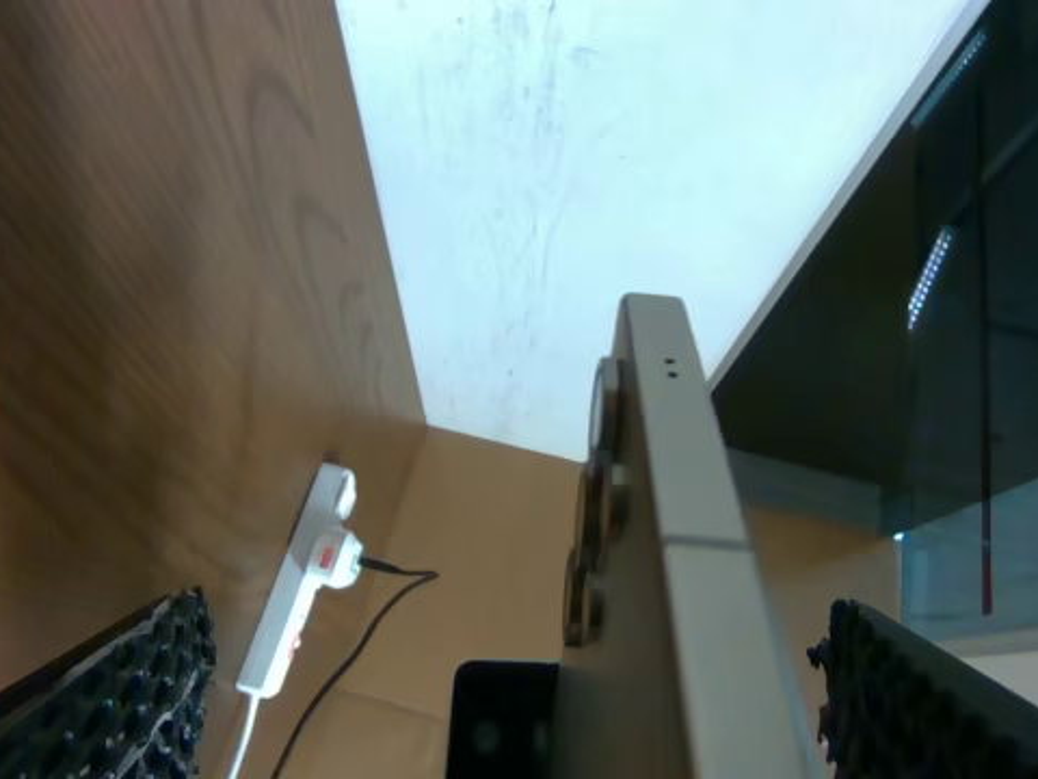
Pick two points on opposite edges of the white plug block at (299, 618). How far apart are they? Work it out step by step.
True size ≈ 20.5 cm
Edge pixels: (270, 695), (354, 479)
Size in the image = √((354 - 270)² + (695 - 479)²) = 232 px
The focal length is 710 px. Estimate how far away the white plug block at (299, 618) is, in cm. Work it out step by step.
Distance = focal length · true size / size in the image = 710 · 20.5 / 232 = 62.7 cm
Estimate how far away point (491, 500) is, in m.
1.127
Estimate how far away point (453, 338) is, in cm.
86.9
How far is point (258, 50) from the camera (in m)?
0.381
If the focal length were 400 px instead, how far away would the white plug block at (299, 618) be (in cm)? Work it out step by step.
Distance = focal length · true size / size in the image = 400 · 20.5 / 232 = 35.3 cm
